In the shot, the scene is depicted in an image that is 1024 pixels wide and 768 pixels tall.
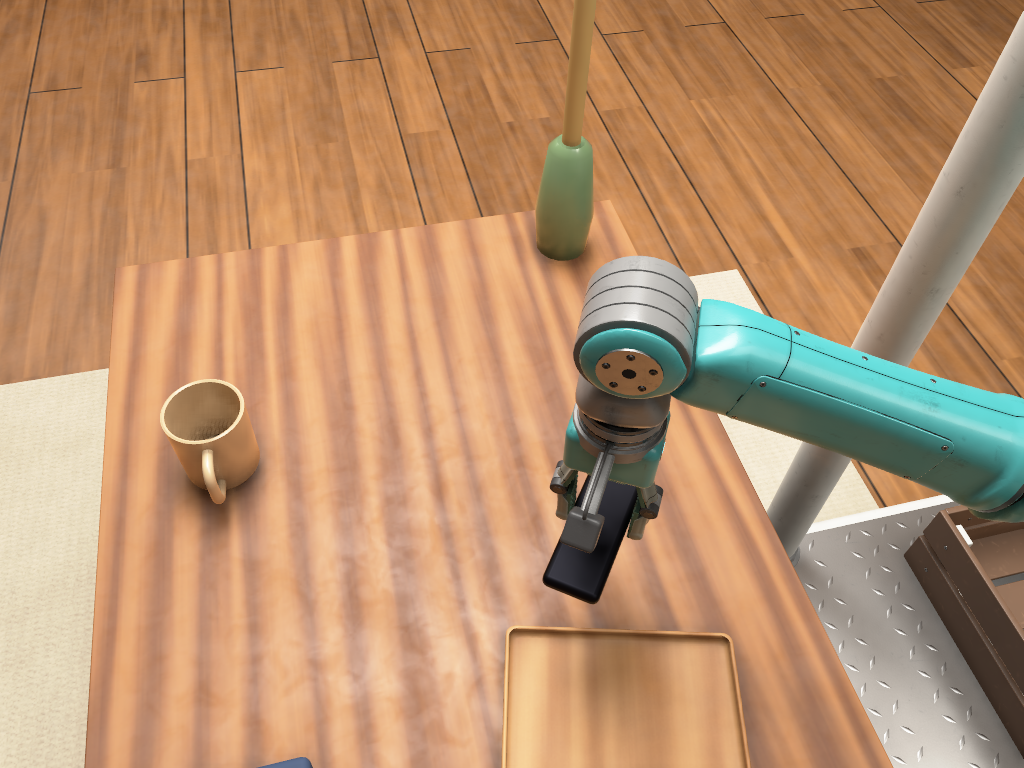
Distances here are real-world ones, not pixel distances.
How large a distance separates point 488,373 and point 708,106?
4.984 feet

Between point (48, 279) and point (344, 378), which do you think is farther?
point (48, 279)

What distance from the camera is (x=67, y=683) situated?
1236mm

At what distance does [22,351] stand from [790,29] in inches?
87.40

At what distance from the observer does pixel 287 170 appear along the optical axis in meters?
2.027

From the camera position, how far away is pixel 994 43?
250.9cm

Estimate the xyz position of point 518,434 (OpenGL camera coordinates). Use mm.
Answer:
(8, -59, -982)

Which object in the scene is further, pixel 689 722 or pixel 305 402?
pixel 305 402

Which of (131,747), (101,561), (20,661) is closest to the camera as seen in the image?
(131,747)

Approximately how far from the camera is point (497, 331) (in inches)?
42.63

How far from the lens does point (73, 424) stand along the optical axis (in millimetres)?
1526

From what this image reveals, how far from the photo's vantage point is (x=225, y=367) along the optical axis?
3.384 ft

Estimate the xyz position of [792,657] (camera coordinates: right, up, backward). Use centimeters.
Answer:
(27.3, -26.6, -82.4)

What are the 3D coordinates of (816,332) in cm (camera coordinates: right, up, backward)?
(62.7, 10.6, -174.5)

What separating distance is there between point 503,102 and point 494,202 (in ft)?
1.353

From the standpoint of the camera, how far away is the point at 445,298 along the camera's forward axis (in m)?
1.117

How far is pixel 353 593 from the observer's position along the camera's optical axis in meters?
0.852

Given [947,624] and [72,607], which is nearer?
[947,624]

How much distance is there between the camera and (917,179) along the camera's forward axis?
6.829 ft

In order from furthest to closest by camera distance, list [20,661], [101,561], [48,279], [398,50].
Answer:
[398,50], [48,279], [20,661], [101,561]

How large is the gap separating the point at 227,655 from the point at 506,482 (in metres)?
0.332

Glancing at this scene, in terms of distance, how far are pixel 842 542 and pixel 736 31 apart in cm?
185.2

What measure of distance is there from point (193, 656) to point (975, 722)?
0.898 metres
